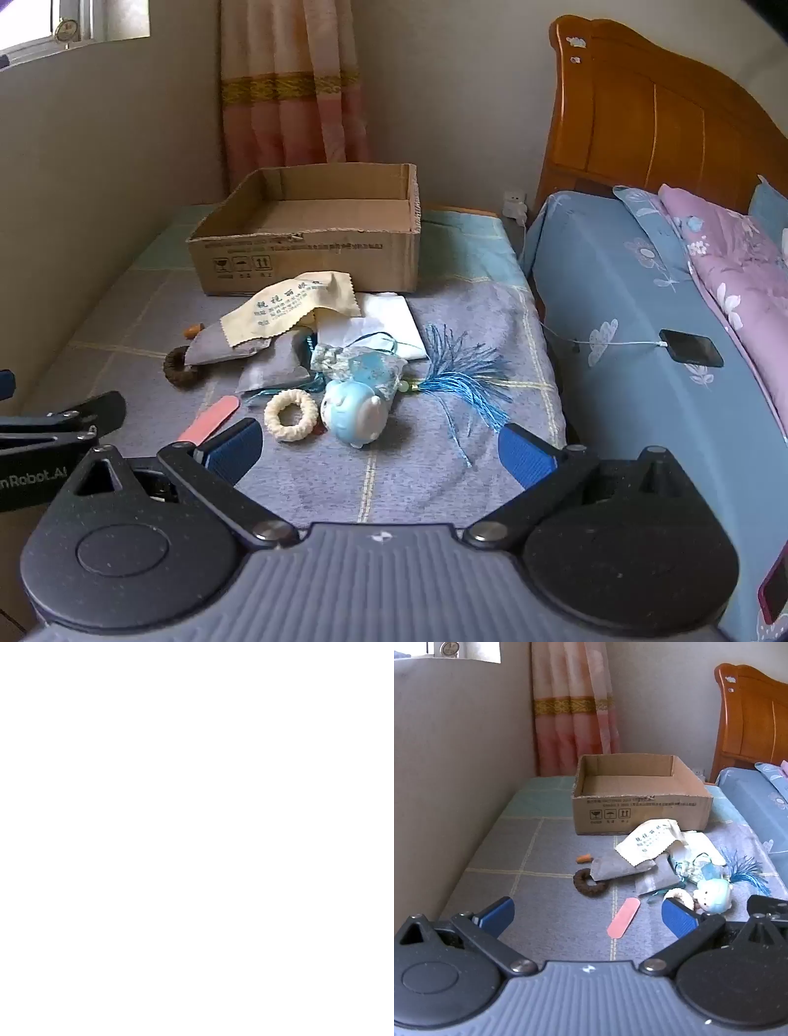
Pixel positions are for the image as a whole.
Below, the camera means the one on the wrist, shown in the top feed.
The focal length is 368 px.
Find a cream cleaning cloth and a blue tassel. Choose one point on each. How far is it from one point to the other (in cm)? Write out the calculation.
Cream cleaning cloth: pixel (291, 308), depth: about 33.6 cm
Blue tassel: pixel (459, 375), depth: about 32.0 cm
Offset across the image: about 16.4 cm
Depth offset = 33.6 - 32.0 = 1.6 cm
Distance = sqrt(offset across the image^2 + depth offset^2) = sqrt(16.4^2 + 1.6^2) = 16.5 cm
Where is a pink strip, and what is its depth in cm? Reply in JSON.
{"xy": [210, 417], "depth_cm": 28.7}
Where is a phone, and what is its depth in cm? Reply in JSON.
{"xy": [692, 348], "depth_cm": 50.9}
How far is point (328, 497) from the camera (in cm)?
24.4
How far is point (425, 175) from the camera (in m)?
1.205
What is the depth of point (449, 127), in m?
1.076
